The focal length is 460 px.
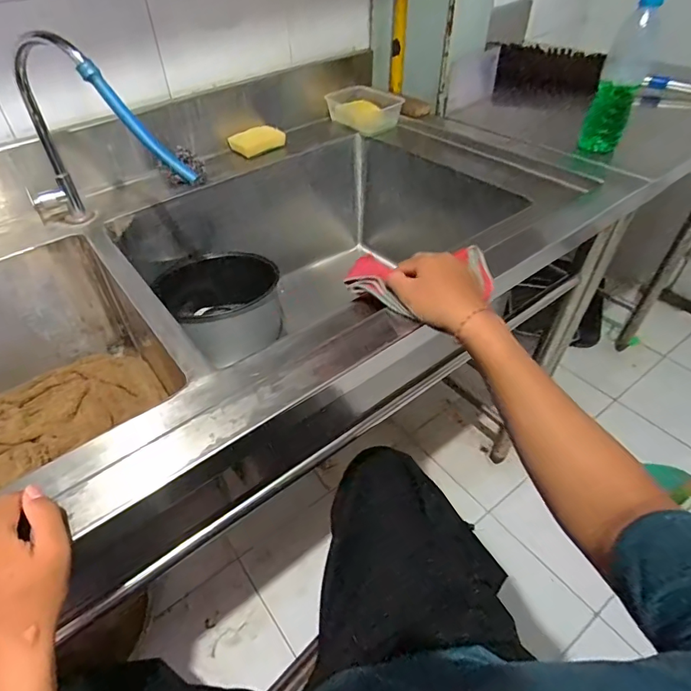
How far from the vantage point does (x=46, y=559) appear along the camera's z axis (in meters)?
0.335

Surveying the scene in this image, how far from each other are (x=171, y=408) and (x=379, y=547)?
355mm

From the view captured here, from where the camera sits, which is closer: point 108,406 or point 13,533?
point 13,533

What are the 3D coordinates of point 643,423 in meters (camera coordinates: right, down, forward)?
(0.896, 0.235, 1.488)

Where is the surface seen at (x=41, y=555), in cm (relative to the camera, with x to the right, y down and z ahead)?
(-23.1, 15.9, 33.4)

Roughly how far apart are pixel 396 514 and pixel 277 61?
0.973m

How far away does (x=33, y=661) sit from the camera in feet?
1.029

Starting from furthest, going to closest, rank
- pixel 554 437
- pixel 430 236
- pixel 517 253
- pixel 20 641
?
pixel 430 236
pixel 517 253
pixel 554 437
pixel 20 641

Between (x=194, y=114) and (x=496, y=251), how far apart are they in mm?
705

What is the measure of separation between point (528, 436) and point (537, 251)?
2.045 feet

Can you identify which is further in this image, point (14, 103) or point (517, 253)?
point (517, 253)

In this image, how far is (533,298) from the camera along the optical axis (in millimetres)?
1112

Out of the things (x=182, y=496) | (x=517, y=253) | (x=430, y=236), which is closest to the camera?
(x=182, y=496)

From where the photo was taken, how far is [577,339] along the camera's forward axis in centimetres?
166.3

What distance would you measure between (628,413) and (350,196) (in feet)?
3.608

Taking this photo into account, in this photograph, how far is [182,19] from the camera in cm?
83.8

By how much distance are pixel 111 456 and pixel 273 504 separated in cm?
92.5

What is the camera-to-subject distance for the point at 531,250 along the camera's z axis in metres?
0.997

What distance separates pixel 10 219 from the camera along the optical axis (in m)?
0.790

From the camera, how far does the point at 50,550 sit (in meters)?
0.339

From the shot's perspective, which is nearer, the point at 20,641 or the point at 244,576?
the point at 20,641

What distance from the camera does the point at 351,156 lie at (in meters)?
1.063

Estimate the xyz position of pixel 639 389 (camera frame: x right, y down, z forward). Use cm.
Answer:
(97.9, 14.5, 164.0)
